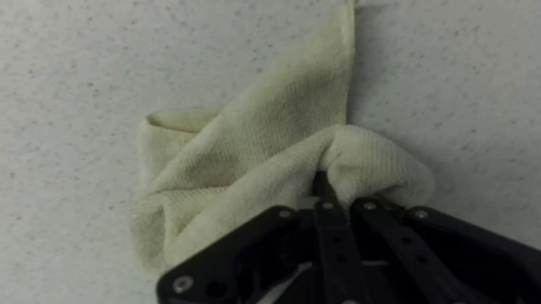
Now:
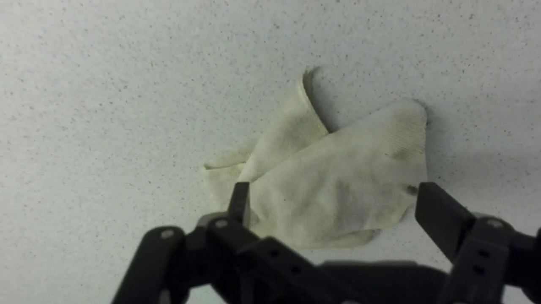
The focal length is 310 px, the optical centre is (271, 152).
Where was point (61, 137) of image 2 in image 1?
out of view
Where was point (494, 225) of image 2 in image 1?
on the gripper
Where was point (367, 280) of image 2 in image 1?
on the gripper
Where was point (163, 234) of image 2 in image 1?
on the gripper
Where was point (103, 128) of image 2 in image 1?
out of view
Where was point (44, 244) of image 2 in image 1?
out of view
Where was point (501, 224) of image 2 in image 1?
on the gripper
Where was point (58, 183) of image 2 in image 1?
out of view
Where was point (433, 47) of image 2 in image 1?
out of view
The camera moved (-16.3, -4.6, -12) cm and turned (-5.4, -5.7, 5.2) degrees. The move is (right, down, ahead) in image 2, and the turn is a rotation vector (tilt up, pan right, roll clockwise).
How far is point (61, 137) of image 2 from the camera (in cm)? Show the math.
Same point in image 1: out of view, so can't triangulate
Depth by eye ≈ 28.4 cm
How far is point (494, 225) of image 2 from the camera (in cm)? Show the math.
Same point in image 1: it moves with the camera, so can't triangulate
Depth by eye ≈ 11.4 cm
